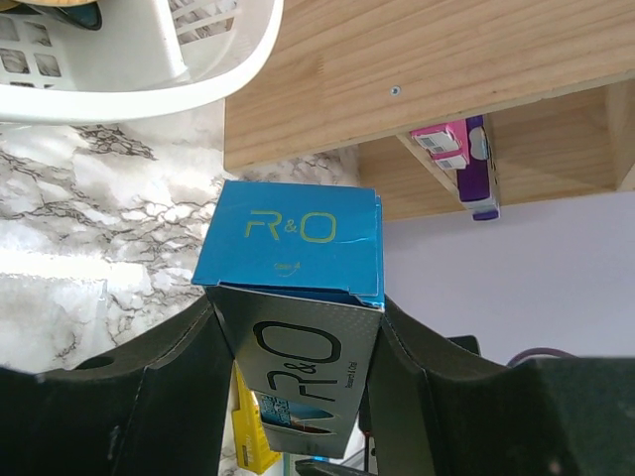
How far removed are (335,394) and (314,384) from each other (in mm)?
11

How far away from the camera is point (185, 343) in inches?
3.49

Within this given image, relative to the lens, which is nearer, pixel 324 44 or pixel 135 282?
pixel 135 282

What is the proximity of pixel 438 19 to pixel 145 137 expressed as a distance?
0.284 m

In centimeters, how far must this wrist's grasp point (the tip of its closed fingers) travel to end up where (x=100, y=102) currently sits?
11.2

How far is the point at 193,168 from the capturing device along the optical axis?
40.9 cm

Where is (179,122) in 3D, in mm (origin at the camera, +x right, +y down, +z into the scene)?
(-145, -124, 397)

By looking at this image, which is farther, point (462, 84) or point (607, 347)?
point (607, 347)

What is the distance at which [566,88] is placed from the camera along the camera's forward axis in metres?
0.285

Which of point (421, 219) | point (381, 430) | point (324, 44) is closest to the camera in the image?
point (381, 430)

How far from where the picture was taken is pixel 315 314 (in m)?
0.109

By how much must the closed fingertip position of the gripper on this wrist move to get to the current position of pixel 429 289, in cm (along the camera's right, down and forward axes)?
(23.2, 7.7, 65.4)

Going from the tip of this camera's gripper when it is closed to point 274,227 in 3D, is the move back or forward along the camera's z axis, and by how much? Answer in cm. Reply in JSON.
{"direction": "back", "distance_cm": 3.4}

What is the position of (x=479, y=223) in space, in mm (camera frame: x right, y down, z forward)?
(317, -38, 770)

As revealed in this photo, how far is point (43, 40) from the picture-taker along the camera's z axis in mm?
285

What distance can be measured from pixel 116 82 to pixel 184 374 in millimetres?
279

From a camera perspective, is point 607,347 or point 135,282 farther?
point 607,347

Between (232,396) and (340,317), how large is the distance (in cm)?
4.1

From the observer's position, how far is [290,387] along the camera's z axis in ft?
0.512

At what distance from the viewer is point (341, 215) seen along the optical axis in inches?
4.65

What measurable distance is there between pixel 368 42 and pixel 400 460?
0.375m

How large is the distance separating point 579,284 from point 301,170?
0.527m

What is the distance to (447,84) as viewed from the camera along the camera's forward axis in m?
0.325

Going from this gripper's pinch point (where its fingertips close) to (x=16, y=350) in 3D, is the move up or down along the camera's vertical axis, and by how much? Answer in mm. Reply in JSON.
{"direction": "down", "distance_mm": 54}

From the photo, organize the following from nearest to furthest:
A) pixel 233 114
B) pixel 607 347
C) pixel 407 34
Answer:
1. pixel 407 34
2. pixel 233 114
3. pixel 607 347

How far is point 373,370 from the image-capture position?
0.362 ft

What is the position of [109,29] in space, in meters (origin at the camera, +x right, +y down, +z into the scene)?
(-0.147, -0.150, 0.269)
